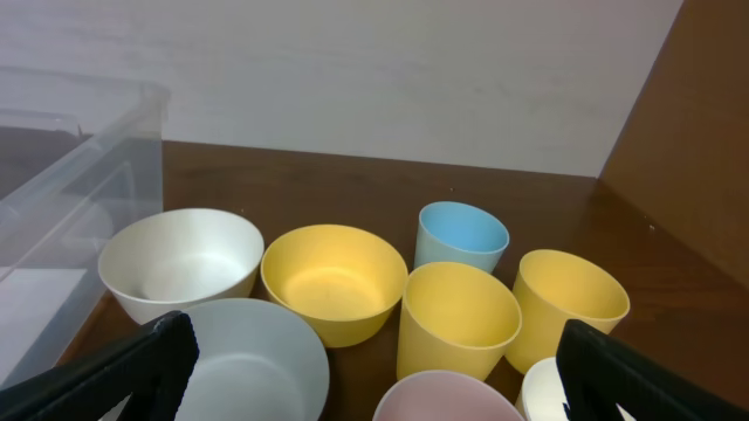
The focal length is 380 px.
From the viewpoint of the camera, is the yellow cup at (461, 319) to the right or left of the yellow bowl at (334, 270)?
right
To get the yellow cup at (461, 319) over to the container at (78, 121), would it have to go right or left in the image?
left
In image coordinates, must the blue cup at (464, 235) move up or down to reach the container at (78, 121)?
up
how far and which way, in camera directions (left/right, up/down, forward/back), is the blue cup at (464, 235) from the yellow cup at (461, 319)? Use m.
0.019 metres right, then 0.058 metres up, then 0.070 metres forward
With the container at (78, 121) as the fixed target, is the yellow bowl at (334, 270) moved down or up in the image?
up
